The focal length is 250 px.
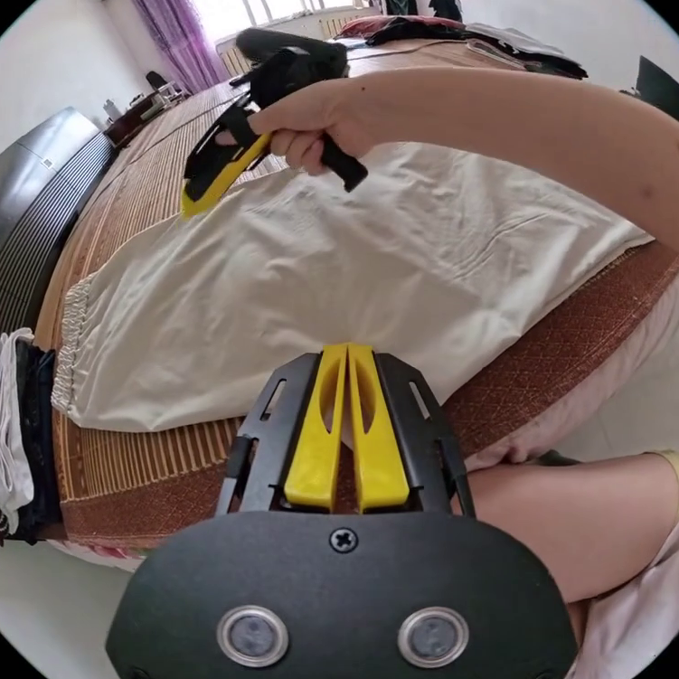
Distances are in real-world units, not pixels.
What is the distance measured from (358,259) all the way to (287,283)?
0.254 feet

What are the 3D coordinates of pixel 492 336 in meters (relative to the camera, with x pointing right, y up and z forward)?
(0.130, 0.003, 0.196)

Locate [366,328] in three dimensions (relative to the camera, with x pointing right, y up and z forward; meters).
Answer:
(0.024, 0.010, 0.229)

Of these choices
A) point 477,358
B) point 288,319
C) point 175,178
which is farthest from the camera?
point 175,178

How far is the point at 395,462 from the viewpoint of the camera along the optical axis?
7.0cm

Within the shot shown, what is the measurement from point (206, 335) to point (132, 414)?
12.8cm

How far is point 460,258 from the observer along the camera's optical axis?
236 millimetres

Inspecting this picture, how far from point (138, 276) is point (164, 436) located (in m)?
0.23

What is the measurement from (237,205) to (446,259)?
11.67 inches

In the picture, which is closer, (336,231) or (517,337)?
(517,337)

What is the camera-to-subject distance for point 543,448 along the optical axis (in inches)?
7.91

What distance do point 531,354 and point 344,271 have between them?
0.20 meters

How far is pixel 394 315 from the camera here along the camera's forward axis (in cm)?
22.6

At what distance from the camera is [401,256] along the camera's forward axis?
9.75 inches

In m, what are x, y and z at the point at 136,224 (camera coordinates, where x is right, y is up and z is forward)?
(-0.470, 0.268, 0.448)

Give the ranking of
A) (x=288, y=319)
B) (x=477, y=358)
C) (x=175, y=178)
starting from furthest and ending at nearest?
(x=175, y=178) > (x=288, y=319) > (x=477, y=358)

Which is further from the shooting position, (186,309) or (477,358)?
(186,309)

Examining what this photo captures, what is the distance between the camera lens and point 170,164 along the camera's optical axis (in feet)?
1.79

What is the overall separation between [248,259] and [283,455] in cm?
26.5

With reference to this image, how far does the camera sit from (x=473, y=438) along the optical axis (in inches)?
7.31

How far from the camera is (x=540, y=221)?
23.4 centimetres

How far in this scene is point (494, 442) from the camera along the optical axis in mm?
182
